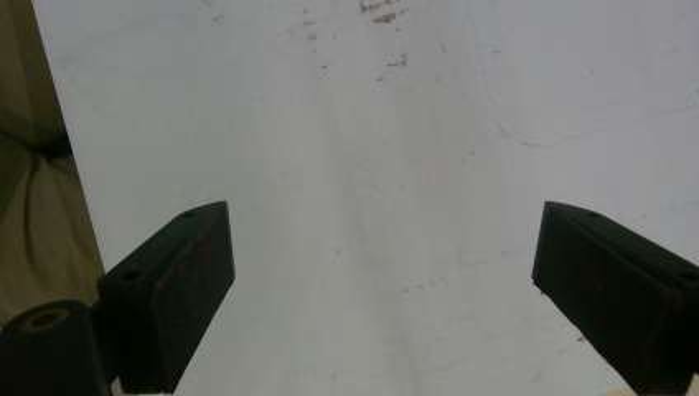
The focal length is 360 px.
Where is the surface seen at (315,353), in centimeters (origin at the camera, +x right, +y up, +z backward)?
(-2.5, -11.6, -26.4)

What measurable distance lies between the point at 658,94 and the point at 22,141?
0.60 metres

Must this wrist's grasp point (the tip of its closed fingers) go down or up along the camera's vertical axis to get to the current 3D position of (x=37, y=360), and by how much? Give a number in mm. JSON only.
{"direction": "down", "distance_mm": 17}

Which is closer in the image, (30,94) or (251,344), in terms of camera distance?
(251,344)

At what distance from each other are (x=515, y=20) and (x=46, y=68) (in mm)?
447

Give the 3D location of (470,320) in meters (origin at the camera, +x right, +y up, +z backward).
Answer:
(0.091, -0.093, -0.269)

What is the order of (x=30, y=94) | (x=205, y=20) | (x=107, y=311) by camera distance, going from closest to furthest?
(x=107, y=311), (x=205, y=20), (x=30, y=94)

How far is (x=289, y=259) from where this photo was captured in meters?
0.26

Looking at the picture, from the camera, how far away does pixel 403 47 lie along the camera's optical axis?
0.26 m

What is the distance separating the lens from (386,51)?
0.854ft

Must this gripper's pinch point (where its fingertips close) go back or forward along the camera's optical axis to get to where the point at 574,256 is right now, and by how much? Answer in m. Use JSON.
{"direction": "back", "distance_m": 0.033}

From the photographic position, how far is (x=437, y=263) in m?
0.27

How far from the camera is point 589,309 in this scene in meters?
0.08

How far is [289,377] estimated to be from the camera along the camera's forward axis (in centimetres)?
26.4

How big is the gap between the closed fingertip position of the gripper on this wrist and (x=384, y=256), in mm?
158

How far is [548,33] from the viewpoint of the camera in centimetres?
26.5

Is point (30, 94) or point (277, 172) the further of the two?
point (30, 94)

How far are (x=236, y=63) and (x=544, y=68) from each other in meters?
0.23

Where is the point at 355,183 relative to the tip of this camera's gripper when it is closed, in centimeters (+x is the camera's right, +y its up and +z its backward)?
(-0.4, 1.6, -15.0)

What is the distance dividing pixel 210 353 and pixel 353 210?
14.8 cm

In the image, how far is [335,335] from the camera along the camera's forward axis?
265 millimetres

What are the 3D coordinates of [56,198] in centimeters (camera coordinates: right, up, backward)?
(-29.3, -0.1, -35.6)

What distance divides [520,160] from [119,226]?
0.973 feet

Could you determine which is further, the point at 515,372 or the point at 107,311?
the point at 515,372

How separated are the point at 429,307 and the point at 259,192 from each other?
152 millimetres

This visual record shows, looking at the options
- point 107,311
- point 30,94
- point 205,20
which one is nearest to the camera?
point 107,311

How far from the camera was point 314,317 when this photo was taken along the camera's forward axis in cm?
26.4
